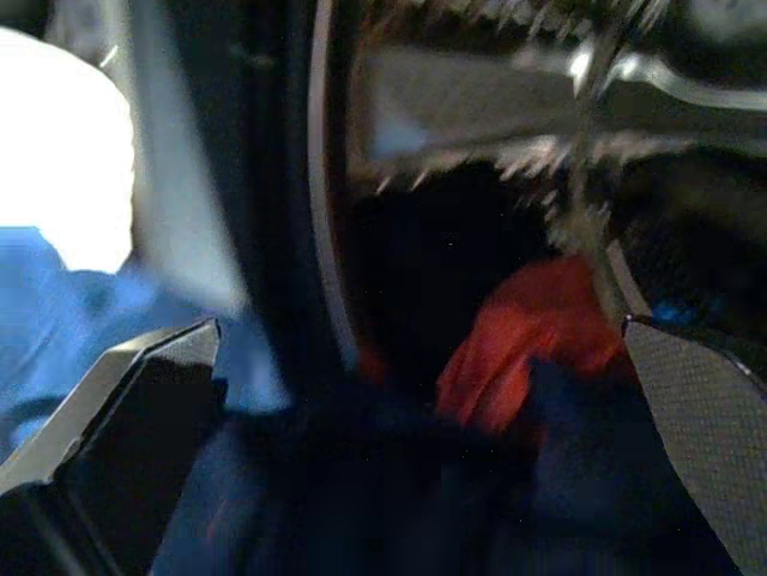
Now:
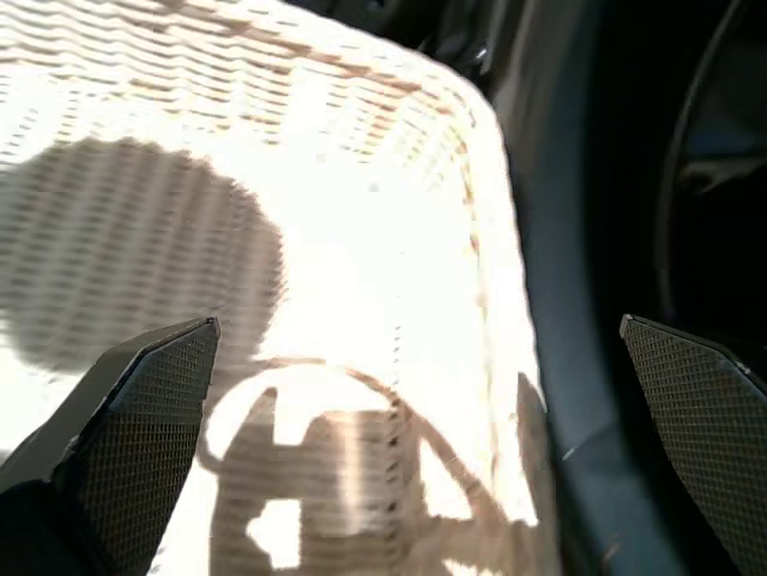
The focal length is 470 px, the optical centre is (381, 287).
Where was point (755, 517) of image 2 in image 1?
on the gripper
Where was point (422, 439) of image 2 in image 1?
hidden
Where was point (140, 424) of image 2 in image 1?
on the gripper
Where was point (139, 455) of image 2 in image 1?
on the gripper
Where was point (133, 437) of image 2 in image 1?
on the gripper
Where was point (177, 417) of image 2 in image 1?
on the gripper
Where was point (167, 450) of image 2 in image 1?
on the gripper
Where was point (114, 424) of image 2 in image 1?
on the gripper
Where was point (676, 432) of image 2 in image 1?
on the gripper
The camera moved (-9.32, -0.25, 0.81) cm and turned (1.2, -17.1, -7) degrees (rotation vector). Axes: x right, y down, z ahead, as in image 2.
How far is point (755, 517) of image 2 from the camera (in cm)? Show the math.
Match in image 1: it moves with the camera, so can't triangulate
Estimated depth ≈ 7.2 cm
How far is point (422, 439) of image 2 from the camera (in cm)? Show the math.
Match in image 1: hidden, so can't triangulate
Estimated depth ≈ 18.4 cm
